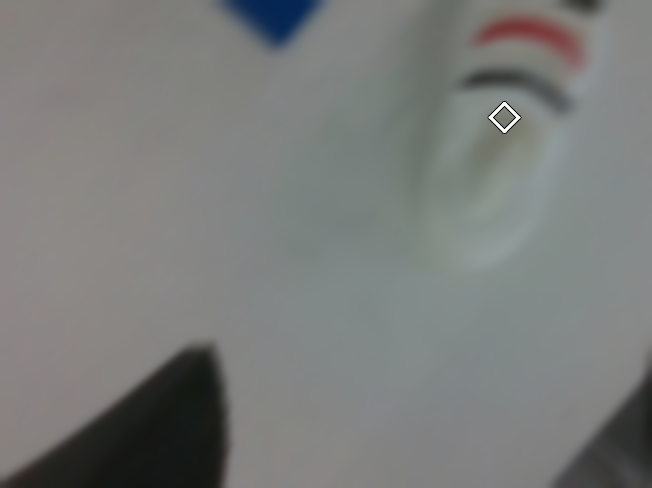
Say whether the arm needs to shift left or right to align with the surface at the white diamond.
right
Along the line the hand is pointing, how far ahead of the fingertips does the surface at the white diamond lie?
14.4 cm
